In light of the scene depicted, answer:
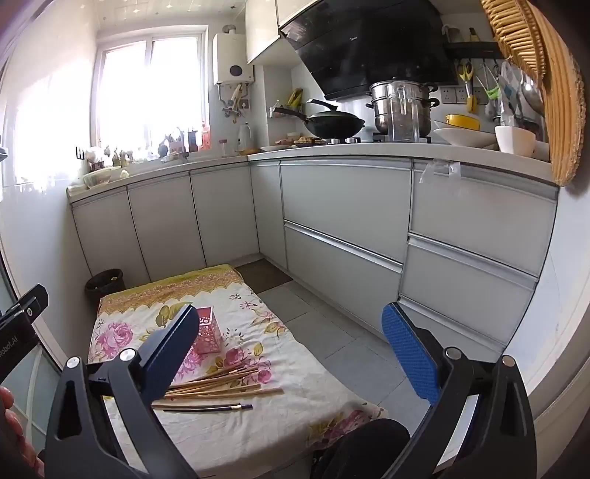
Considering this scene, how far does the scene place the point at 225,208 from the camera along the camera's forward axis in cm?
143.3

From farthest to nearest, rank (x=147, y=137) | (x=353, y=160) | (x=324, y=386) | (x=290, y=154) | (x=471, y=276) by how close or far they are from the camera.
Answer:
(x=147, y=137) → (x=290, y=154) → (x=353, y=160) → (x=471, y=276) → (x=324, y=386)

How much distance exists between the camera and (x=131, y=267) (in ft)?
3.818

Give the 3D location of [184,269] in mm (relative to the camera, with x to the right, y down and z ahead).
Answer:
(-707, 168, 1380)

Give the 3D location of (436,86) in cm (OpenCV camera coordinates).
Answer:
(57.2, -62.1, 59.9)

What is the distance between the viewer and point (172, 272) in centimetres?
133.4

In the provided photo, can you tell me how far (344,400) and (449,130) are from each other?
0.689 metres

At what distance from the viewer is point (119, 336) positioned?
0.525m

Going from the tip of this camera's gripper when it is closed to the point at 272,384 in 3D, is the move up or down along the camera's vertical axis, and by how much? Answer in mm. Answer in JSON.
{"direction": "down", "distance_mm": 265}

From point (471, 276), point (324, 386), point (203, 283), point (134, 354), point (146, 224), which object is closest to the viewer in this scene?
point (134, 354)

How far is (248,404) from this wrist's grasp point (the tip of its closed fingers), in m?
0.385

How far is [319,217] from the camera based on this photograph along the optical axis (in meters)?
0.975

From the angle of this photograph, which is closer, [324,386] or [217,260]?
[324,386]

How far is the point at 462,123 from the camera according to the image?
417mm

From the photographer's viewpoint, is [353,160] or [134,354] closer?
[134,354]

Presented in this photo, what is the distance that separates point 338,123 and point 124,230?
1.337m

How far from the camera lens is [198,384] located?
1.343 ft

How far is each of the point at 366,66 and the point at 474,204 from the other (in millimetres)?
1007

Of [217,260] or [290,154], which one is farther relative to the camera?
[217,260]

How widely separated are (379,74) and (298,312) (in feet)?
4.497

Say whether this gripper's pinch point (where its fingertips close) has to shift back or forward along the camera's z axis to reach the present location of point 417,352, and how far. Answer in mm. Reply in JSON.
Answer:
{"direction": "back", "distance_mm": 55}

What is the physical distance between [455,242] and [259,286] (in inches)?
44.90

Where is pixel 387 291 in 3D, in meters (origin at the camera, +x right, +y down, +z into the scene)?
(0.341, 0.170, 0.750)

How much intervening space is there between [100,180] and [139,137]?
630 millimetres

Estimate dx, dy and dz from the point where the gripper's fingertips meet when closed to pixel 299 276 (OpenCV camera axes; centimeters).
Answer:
(4.5, 15.0, 114.4)

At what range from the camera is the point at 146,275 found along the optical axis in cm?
123.8

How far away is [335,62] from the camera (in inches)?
39.52
